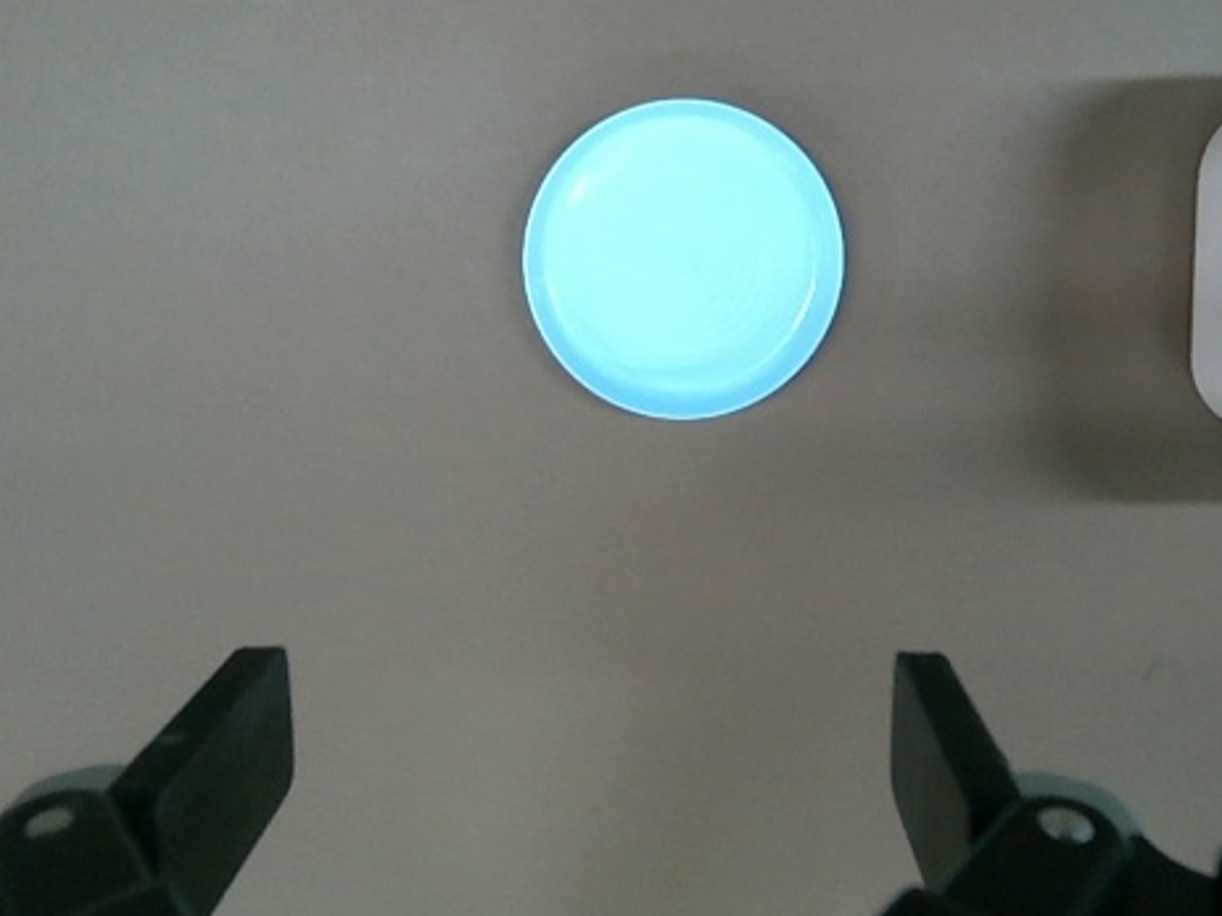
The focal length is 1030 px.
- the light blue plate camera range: 0.600 m.
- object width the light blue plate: 0.185 m.
